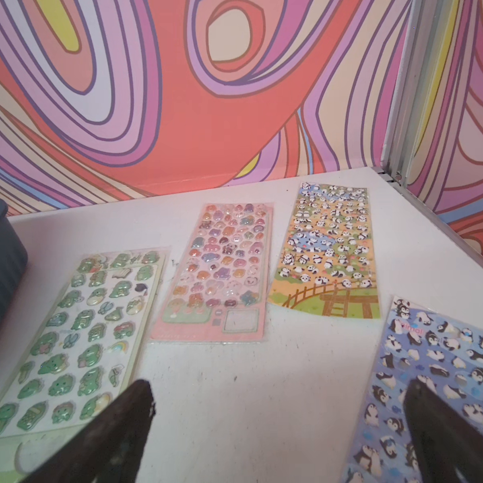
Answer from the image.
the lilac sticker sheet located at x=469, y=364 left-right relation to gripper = Right
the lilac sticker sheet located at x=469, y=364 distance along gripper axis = 7.5 cm
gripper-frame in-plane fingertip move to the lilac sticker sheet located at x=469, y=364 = 13.9 cm right; 7.3 cm down
